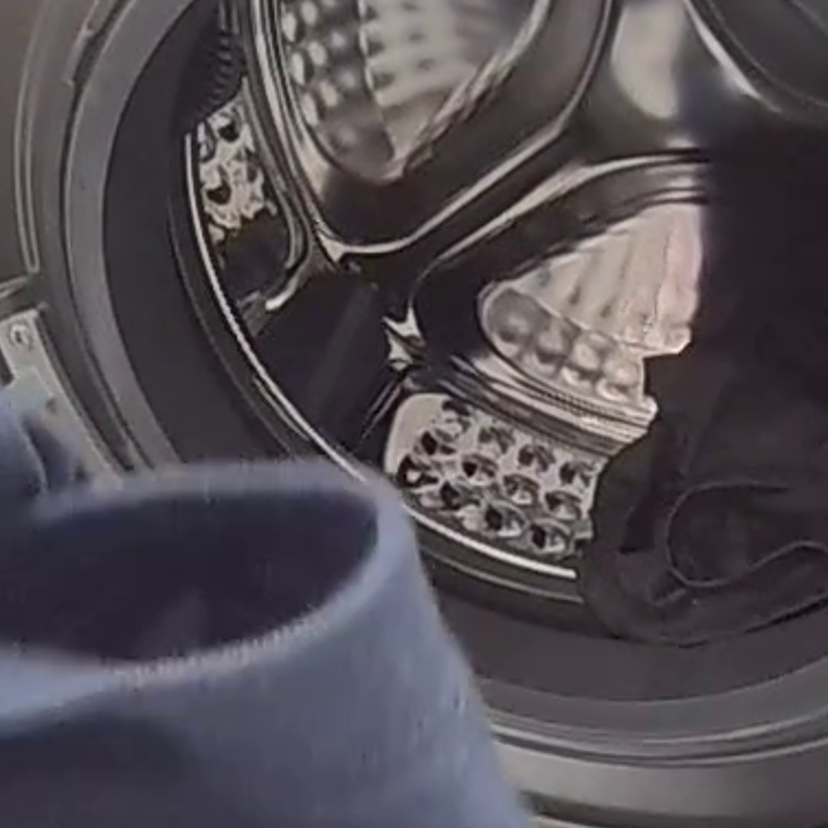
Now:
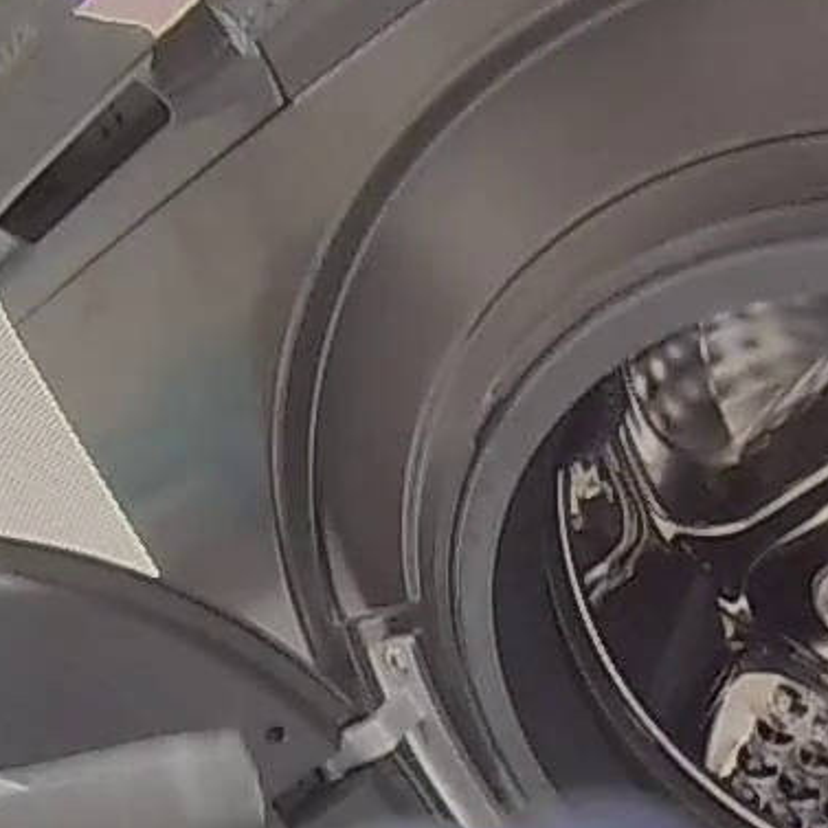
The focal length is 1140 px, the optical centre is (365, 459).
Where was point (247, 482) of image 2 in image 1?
out of view
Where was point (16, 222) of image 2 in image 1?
out of view
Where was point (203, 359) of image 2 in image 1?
out of view
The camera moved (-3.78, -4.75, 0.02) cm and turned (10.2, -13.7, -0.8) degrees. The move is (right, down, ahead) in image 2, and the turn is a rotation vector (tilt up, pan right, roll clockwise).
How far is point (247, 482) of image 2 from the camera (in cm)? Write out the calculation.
In image 1: out of view, so can't triangulate
Depth by eye: about 43.8 cm
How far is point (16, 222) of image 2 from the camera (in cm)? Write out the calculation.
In image 1: out of view, so can't triangulate
Depth by eye: about 43.7 cm
